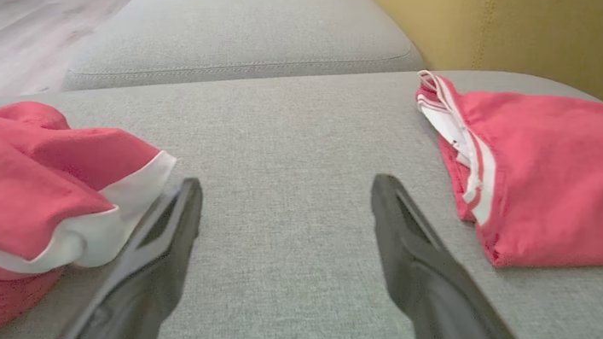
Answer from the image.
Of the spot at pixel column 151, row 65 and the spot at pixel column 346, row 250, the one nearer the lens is the spot at pixel column 346, row 250.
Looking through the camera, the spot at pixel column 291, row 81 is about 43.4 cm away.
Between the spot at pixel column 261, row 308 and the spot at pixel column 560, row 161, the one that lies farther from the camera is the spot at pixel column 560, row 161.
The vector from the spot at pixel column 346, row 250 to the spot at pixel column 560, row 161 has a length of 14.2 cm.
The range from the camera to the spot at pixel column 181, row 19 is 66.9 cm.
